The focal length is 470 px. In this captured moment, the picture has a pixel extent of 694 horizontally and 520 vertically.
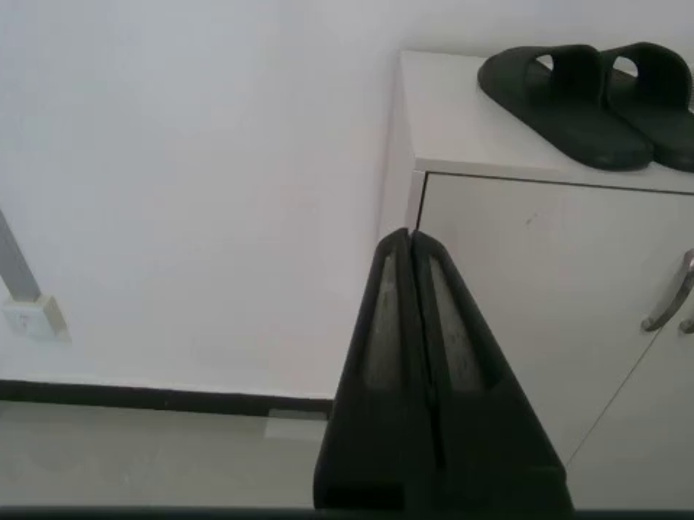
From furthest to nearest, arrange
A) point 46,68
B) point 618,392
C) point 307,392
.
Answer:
1. point 307,392
2. point 46,68
3. point 618,392

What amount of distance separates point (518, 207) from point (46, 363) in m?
1.03

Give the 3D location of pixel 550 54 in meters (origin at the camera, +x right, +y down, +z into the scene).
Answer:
(0.195, -0.198, 0.439)

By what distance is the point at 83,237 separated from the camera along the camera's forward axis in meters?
0.81

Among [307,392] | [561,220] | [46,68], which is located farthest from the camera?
[307,392]

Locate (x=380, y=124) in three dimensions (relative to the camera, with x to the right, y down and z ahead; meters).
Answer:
(0.049, -0.193, 0.669)

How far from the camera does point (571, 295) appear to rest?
439 millimetres

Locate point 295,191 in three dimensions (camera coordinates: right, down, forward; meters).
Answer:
(-0.079, -0.107, 0.740)

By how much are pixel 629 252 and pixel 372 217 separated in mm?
418

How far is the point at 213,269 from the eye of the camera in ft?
2.76

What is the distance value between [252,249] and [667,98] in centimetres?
61.9

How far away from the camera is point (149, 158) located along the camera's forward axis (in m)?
0.72

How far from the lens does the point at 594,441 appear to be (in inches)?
23.91

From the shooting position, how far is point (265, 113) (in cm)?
67.3

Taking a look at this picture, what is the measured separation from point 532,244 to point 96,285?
780 mm

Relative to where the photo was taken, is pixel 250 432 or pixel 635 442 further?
pixel 250 432

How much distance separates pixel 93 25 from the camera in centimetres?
61.6

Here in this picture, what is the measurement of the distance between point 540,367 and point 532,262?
0.16 metres

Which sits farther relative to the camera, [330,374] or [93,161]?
[330,374]

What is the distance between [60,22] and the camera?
616 millimetres

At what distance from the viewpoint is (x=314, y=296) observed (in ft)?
2.86

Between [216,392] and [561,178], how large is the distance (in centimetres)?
90.2

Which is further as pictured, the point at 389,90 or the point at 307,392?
the point at 307,392
